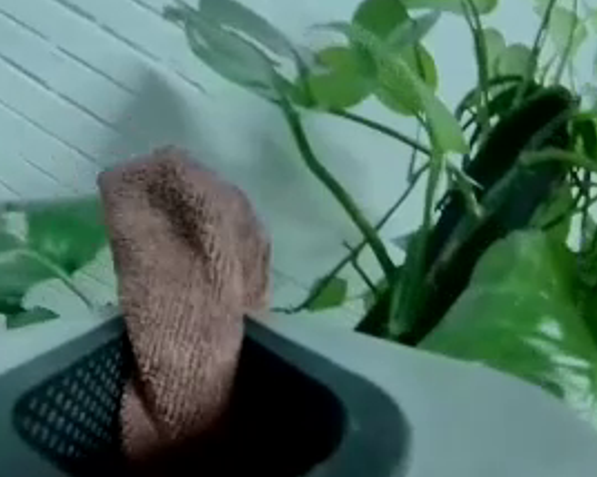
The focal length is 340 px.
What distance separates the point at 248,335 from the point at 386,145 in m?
0.539

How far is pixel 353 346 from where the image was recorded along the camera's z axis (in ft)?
0.307

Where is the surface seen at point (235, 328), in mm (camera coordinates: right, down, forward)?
(-16, 24, 90)

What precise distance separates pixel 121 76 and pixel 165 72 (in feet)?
0.231

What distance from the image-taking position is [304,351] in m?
0.088

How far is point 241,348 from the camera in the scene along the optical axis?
0.094 metres

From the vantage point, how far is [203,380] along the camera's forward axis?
84mm

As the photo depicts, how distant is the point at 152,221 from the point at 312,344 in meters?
0.055

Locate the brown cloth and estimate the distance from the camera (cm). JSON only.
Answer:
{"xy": [181, 286], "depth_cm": 8.6}

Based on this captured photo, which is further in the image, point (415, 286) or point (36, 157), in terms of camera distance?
point (36, 157)

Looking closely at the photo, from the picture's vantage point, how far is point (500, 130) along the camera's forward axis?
26.9 centimetres

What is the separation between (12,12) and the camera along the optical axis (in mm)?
307

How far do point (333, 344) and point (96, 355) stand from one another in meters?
0.059

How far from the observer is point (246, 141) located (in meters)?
0.506

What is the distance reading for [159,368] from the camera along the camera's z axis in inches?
3.13

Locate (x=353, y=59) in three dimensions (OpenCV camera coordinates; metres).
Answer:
(0.070, -0.192, 0.348)

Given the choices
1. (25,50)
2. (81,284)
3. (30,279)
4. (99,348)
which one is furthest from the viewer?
(81,284)

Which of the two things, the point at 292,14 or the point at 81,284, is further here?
the point at 81,284
